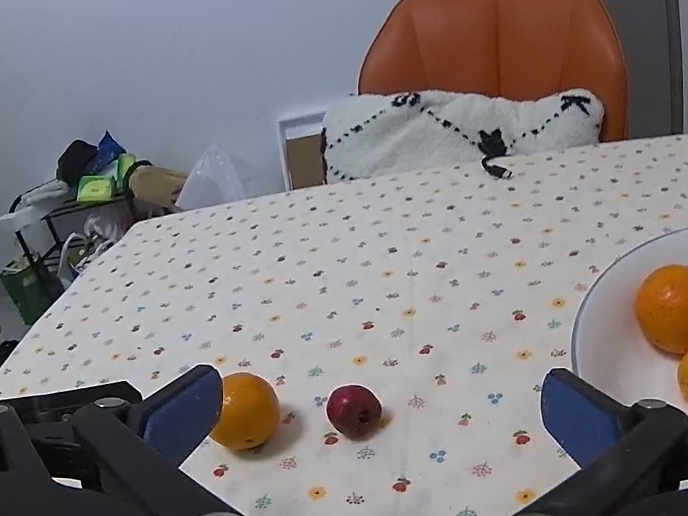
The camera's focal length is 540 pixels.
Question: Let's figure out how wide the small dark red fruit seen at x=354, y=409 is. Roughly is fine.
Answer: 1 inch

